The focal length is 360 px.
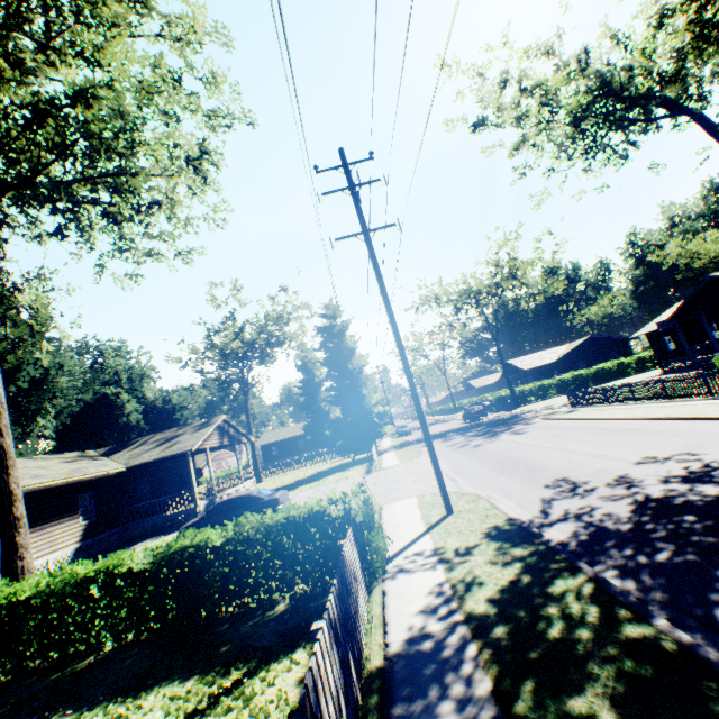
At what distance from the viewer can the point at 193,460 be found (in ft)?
107

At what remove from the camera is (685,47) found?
1741 cm

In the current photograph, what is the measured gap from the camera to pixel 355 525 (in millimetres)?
7488

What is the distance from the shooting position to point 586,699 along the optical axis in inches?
132

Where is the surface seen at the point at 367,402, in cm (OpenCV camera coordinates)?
(78, 400, 3322)

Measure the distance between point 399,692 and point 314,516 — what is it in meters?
3.30

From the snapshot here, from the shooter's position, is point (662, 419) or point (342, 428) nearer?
point (662, 419)

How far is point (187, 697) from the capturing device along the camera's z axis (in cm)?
512

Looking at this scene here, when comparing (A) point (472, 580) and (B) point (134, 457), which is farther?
(B) point (134, 457)

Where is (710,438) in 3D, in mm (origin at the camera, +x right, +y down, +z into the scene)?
(10307, 2325, 10555)

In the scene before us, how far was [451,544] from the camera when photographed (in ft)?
25.7

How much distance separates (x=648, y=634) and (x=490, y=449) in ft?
51.9

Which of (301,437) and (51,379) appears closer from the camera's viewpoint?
(51,379)

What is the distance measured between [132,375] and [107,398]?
495 centimetres

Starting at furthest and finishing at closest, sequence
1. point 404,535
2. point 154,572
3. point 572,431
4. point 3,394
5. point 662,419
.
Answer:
point 572,431, point 662,419, point 3,394, point 404,535, point 154,572

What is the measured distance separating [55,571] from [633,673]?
394 inches

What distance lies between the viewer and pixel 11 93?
8.43 metres

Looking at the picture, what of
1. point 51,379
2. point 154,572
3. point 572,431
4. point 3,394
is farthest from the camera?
point 51,379

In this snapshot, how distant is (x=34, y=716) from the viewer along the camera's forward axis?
5.83 meters

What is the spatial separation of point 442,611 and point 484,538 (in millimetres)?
2631

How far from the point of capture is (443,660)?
4383 mm

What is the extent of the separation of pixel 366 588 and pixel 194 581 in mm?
3508

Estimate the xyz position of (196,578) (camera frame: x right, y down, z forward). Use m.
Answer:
(-3.32, 4.44, 7.31)
